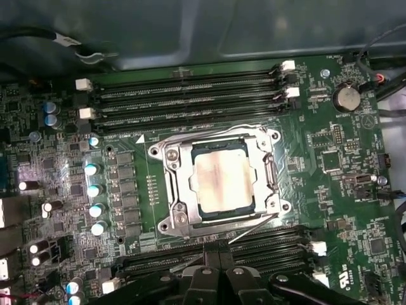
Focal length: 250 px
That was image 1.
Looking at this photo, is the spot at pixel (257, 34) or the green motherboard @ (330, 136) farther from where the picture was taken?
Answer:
the green motherboard @ (330, 136)
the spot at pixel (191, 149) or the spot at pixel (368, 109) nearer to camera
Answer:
the spot at pixel (191, 149)
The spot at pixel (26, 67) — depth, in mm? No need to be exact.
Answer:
around 161 millimeters
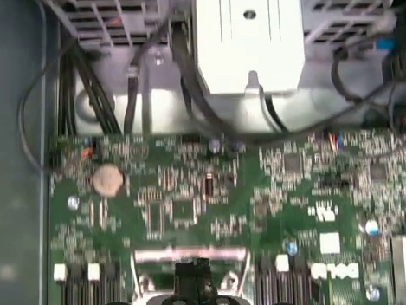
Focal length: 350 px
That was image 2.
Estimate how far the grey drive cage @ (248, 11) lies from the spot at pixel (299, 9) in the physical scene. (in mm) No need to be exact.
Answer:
around 23 millimeters
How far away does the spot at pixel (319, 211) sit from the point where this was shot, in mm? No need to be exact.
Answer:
around 237 millimeters
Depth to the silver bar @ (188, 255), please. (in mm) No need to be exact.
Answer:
around 227 millimeters
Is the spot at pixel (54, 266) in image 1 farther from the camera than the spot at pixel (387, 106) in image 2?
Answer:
no
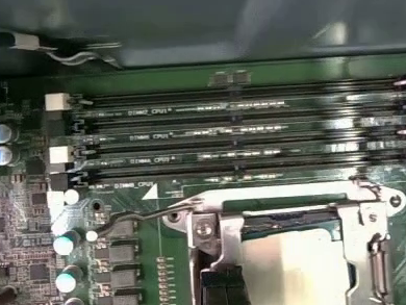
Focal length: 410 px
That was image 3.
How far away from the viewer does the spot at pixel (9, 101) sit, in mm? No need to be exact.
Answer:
around 172 millimeters
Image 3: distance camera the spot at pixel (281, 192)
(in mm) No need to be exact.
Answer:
around 175 millimeters
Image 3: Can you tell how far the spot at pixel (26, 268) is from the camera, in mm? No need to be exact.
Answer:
around 175 millimeters
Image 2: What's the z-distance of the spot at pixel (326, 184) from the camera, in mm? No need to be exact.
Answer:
around 238 millimeters
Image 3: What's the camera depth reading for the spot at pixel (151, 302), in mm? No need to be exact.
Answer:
around 177 millimeters
